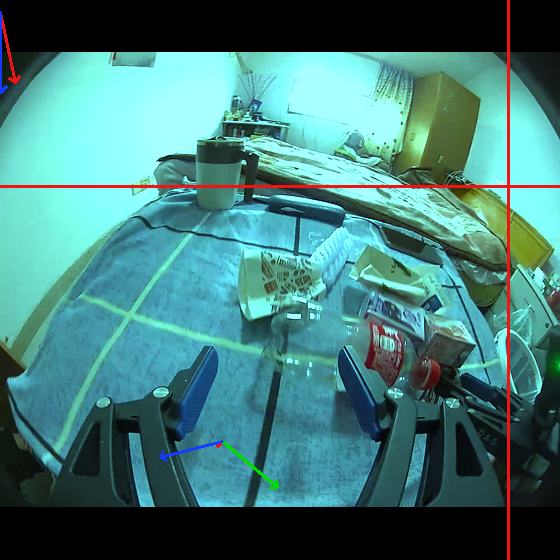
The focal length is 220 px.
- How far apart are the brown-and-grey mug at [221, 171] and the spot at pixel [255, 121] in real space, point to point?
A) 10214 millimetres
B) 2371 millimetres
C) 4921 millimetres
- B)
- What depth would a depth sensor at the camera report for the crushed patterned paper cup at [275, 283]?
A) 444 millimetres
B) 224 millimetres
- B)
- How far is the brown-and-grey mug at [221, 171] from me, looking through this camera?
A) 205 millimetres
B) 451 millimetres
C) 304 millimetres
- C)
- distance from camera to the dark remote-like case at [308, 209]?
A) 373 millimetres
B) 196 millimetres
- A)
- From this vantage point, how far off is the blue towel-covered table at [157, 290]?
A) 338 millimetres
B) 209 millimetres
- B)
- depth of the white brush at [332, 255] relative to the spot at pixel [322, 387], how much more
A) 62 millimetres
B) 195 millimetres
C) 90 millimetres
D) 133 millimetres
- C)
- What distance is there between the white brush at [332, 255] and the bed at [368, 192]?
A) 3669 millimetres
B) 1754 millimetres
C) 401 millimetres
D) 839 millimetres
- D)
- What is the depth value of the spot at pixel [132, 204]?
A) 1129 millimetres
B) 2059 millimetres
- A)
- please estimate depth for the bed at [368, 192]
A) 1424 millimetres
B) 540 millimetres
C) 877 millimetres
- C)
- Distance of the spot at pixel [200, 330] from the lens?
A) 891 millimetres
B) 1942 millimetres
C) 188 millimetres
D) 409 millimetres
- C)
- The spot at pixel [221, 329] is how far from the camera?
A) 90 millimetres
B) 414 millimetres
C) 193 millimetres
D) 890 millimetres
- C)
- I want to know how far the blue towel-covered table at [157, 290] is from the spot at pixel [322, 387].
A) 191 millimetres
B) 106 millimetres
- A)
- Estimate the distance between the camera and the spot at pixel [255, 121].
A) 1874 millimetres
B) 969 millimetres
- A)
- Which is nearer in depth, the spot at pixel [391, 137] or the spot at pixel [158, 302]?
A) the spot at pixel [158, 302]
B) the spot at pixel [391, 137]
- A)
